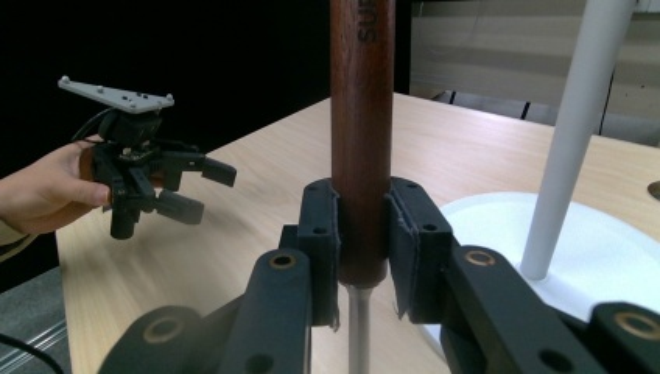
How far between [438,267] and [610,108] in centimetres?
157.2

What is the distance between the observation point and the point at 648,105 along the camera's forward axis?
115.6cm

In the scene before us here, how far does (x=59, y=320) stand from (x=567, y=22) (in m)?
2.141

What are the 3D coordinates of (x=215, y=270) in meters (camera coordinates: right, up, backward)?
(-0.117, -0.086, -0.349)

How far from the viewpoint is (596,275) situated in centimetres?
25.7

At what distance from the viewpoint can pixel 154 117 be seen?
1.171 feet

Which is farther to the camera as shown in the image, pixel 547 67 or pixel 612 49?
pixel 547 67

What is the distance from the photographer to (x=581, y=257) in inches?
10.72

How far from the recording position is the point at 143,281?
349mm

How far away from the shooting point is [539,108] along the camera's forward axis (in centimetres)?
148.9

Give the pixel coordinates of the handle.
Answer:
[361, 100]

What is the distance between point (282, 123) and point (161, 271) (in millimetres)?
364

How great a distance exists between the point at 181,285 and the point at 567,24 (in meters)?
1.501

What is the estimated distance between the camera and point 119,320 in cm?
31.1

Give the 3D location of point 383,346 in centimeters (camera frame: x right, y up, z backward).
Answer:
(4.1, -12.0, -25.3)

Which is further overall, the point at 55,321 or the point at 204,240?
the point at 55,321

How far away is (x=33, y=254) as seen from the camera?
111.8cm

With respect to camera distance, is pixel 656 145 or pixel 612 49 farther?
pixel 656 145
